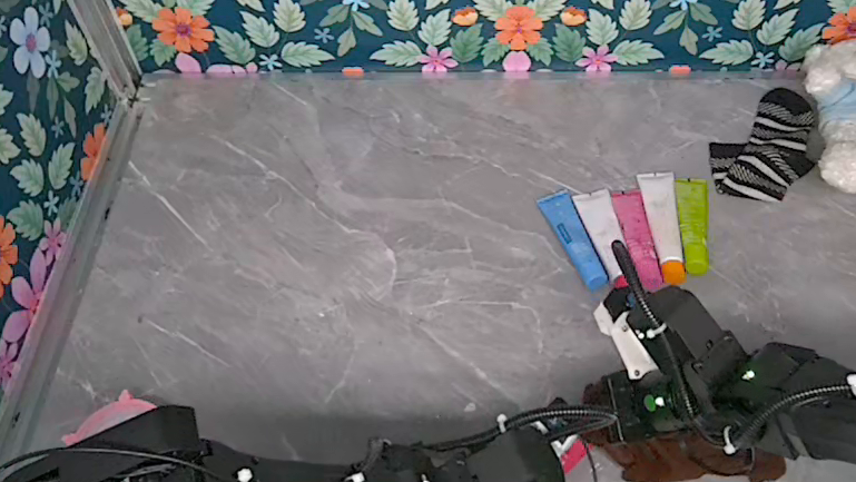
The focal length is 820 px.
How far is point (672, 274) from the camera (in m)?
0.99
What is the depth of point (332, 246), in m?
1.04
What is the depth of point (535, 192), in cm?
109.2
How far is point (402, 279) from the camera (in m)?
1.01
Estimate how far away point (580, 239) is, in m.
1.03
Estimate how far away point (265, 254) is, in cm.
103.5
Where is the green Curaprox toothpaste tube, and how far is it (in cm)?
(694, 194), 108.0 cm
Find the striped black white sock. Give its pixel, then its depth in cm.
(785, 140), 111.9 cm
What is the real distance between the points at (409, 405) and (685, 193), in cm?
45.2
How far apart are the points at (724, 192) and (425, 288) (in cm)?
41.6
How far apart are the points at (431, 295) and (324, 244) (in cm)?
15.8
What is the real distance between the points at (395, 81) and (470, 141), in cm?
17.1
